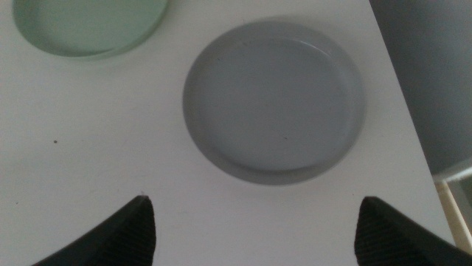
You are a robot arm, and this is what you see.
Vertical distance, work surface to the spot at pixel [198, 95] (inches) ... 0.0
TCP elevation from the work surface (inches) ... 8.4
